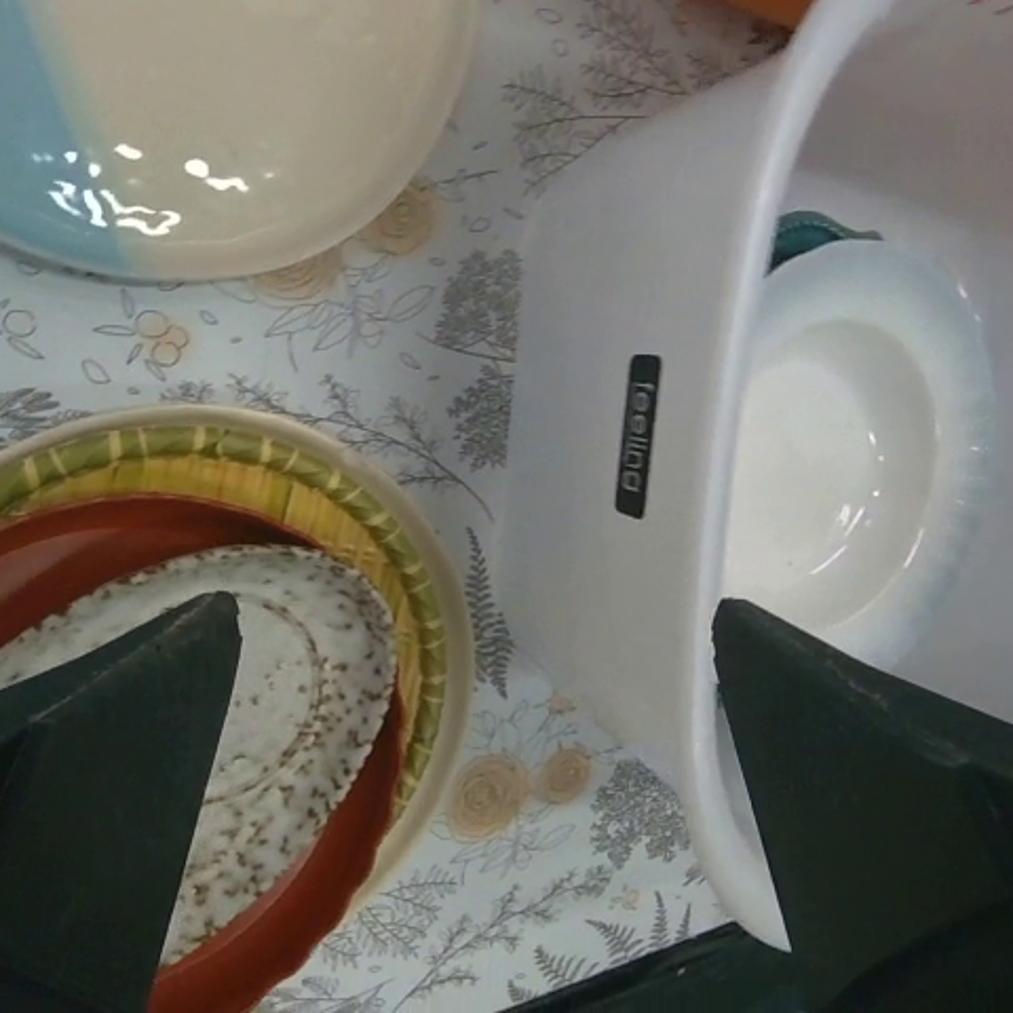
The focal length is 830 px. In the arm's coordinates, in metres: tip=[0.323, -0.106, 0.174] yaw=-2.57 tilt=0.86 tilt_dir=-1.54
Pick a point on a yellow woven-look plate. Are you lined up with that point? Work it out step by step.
Yellow woven-look plate: pixel (271, 465)
Spot straight below the gripper: (279, 516)
Gap right in the picture ≈ 0.000 m
Gap up in the picture ≈ 0.015 m
Picture right, in the arm's axes = (cos(yaw), sin(yaw)) = (cos(-2.57), sin(-2.57)) = (-0.841, -0.541)
Picture up, in the arm's axes = (-sin(yaw), cos(yaw)) = (0.541, -0.841)
Move = gap right × picture right + gap up × picture up = 0.000 × (-0.841, -0.541) + 0.015 × (0.541, -0.841) = (0.008, -0.013) m
Goal = tip + move = (0.323, -0.106) + (0.008, -0.013) = (0.331, -0.119) m
Length of the move = √(0.008² + (-0.013)²) = 0.015 m
Lined up (within 0.02 m)? 0.015 < 0.02, so yes
